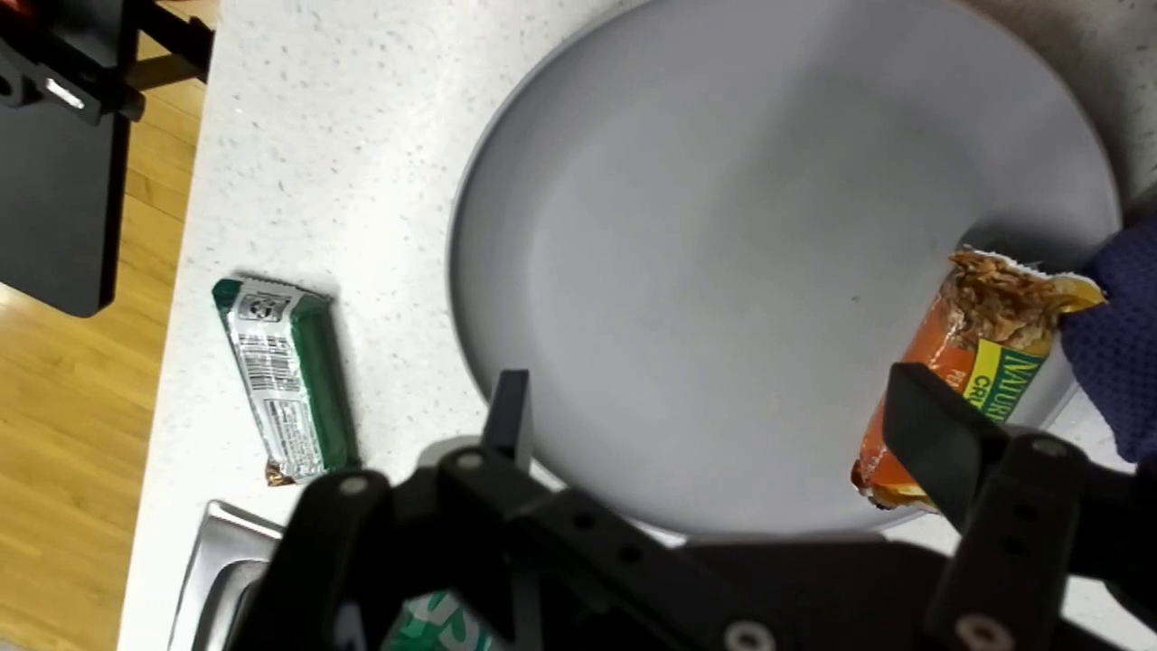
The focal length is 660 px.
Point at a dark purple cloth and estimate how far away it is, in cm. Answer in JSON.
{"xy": [1106, 333], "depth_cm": 23.3}
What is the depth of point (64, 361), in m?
1.536
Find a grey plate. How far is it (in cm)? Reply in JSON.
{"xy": [748, 156], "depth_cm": 25.9}
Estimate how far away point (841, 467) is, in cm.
32.1
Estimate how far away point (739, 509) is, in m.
0.340
